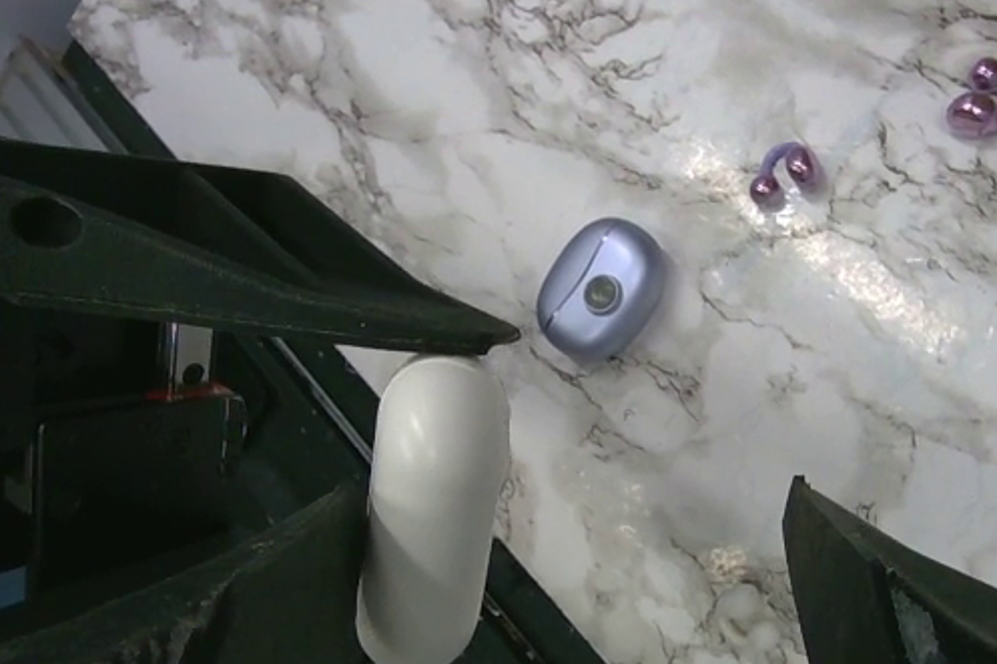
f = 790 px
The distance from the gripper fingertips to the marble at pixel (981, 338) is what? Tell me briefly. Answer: About 0.212 meters from the marble at pixel (981, 338).
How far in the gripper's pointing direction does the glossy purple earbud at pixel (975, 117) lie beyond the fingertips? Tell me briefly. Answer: 0.186 meters.
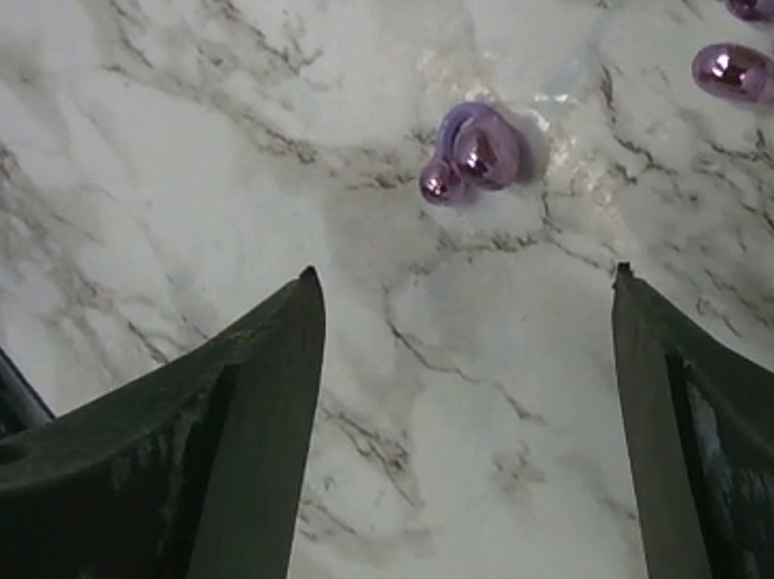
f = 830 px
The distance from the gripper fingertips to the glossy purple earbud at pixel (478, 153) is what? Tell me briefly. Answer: About 0.063 meters from the glossy purple earbud at pixel (478, 153).
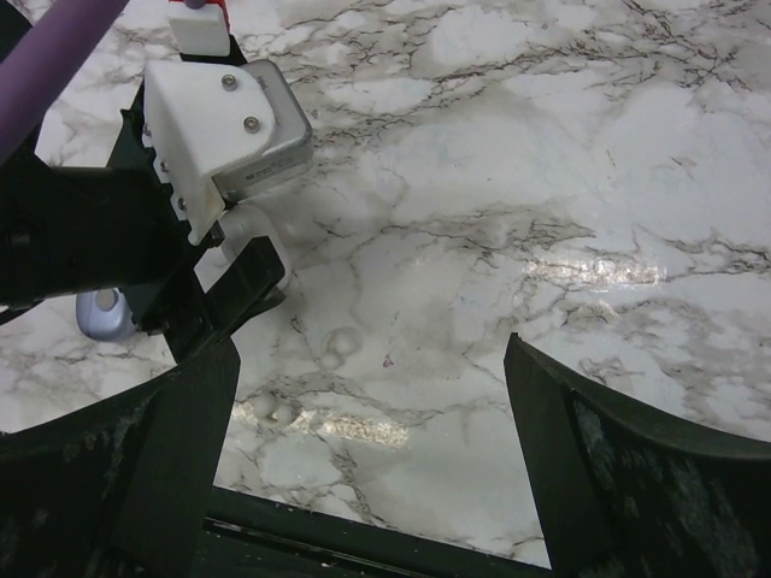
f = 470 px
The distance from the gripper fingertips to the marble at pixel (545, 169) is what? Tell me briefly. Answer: About 0.210 meters from the marble at pixel (545, 169).
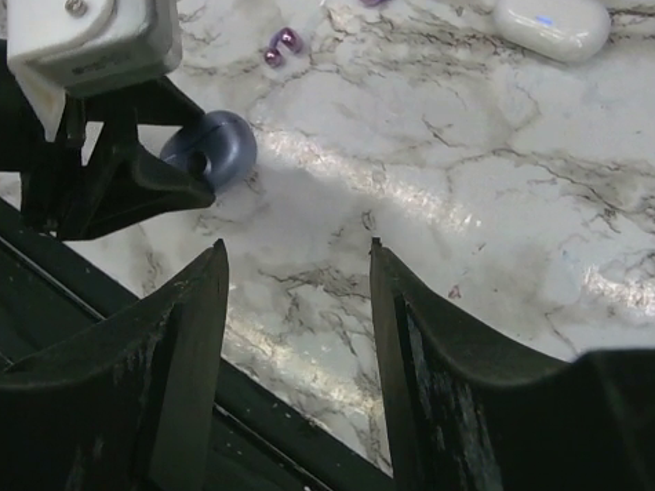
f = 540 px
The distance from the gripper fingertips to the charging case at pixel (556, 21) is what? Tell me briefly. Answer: About 0.244 meters from the charging case at pixel (556, 21).
